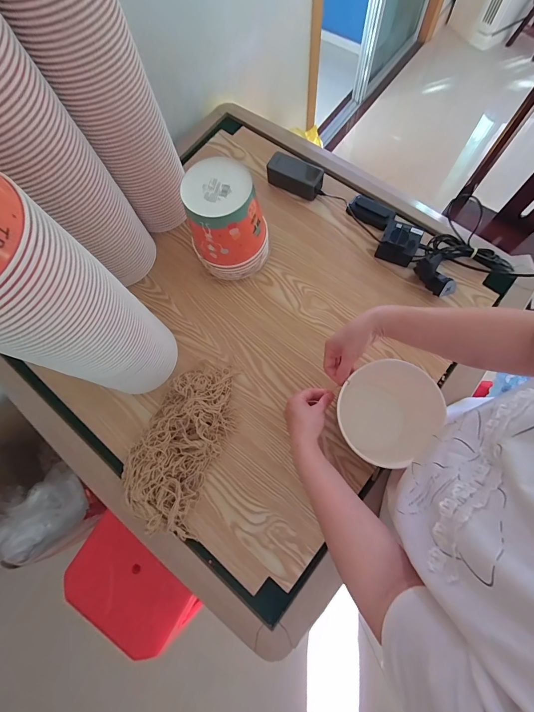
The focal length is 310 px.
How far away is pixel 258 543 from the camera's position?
0.559 metres

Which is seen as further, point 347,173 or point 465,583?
point 347,173

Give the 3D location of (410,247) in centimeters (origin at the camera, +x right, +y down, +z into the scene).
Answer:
(30.0, -22.6, 64.8)

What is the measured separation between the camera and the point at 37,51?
0.405 meters

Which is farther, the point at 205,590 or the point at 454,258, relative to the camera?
the point at 454,258

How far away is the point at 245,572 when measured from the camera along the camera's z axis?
549 millimetres

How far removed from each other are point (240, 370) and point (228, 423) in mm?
110

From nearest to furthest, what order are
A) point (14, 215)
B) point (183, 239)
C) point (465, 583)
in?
point (465, 583) < point (14, 215) < point (183, 239)

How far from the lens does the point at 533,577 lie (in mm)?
197

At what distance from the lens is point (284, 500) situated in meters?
0.578

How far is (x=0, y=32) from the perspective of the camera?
1.175 ft

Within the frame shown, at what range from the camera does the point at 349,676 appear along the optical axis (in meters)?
1.318

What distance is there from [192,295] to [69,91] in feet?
1.222

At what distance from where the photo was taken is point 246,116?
844 mm

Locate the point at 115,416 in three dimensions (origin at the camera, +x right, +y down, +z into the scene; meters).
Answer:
(-0.314, 0.125, 0.642)

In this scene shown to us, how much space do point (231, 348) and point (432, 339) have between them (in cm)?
38.5

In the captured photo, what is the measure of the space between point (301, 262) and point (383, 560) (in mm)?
577

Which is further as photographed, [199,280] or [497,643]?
[199,280]

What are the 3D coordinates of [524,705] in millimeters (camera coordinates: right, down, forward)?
(132, 179, 159)

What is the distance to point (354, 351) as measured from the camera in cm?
47.1

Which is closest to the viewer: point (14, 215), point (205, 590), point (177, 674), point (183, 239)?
point (14, 215)

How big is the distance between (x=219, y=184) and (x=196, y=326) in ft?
0.923

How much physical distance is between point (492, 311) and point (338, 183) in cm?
51.6
